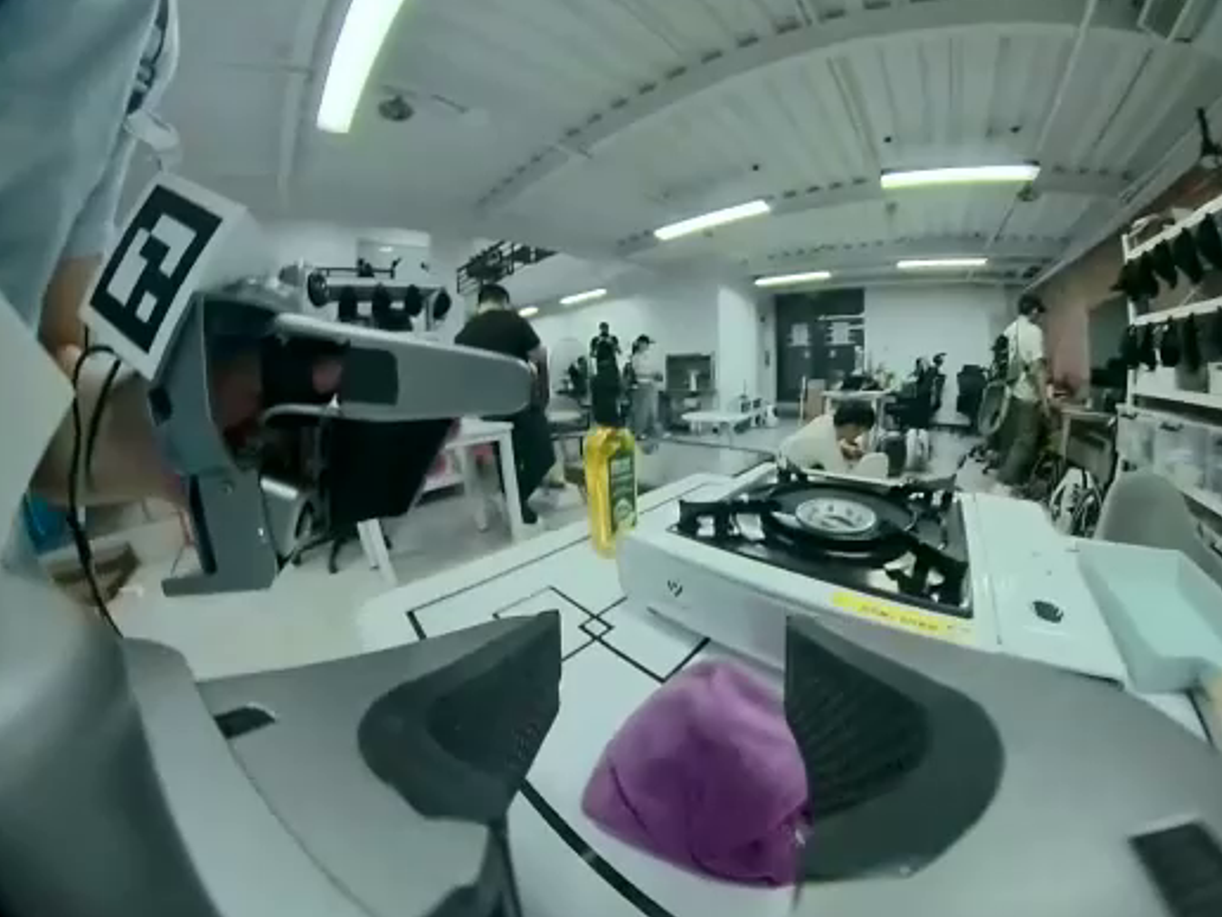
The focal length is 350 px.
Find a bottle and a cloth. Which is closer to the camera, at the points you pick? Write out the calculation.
Bottle: at (609, 446), depth ≈ 37.6 cm
Cloth: at (692, 771), depth ≈ 13.3 cm
Comparison: 13.3 < 37.6
Answer: cloth
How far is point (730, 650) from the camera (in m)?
0.25
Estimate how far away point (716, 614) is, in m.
0.24
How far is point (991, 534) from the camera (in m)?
0.23
